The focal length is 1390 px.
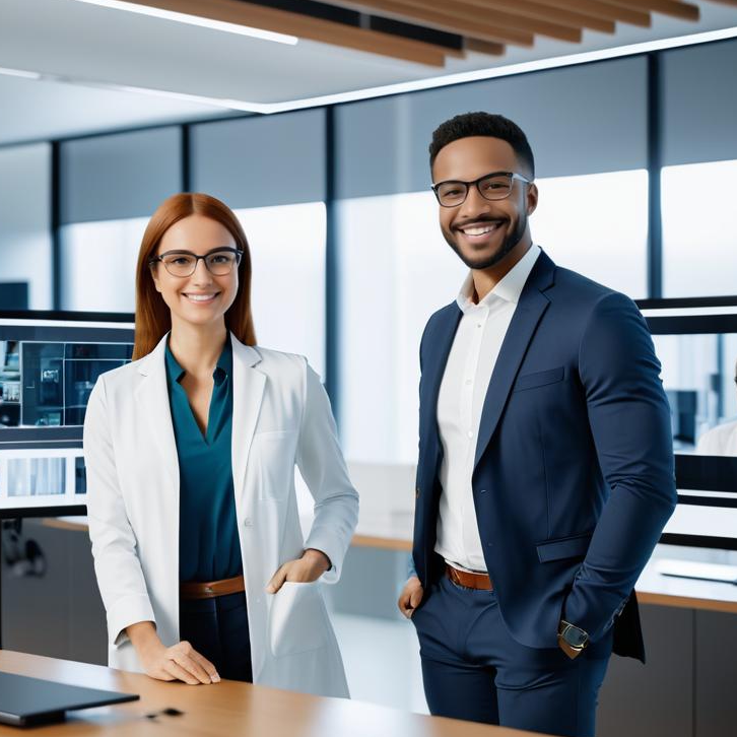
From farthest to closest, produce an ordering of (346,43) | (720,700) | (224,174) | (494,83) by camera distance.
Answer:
(224,174), (494,83), (346,43), (720,700)

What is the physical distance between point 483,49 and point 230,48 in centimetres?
127

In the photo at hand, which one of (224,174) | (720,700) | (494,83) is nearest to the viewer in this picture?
(720,700)

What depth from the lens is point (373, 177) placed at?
27.7 feet

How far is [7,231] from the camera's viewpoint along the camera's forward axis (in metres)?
10.6

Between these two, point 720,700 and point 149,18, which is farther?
point 149,18

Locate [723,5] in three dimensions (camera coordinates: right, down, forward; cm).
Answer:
(142, -145, 567)

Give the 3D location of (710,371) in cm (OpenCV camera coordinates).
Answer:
(118, 1, 484)

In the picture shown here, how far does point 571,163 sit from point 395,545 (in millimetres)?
3106

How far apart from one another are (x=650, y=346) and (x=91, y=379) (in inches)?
79.4

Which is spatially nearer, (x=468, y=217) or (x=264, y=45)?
(x=468, y=217)

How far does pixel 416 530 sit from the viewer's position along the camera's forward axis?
8.26 ft

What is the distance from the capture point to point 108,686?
2.09 metres

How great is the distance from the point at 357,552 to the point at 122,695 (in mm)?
4600

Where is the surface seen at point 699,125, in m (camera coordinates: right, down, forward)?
(1.60, -1.18, 6.84)

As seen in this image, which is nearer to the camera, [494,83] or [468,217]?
[468,217]

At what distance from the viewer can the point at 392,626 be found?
6176 mm

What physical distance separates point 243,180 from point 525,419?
7.02 m

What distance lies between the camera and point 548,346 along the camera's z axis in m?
2.37

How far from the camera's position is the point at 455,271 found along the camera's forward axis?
26.2 ft

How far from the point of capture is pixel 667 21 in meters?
6.37

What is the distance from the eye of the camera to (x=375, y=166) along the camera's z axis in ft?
27.6

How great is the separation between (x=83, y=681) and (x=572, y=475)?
879mm
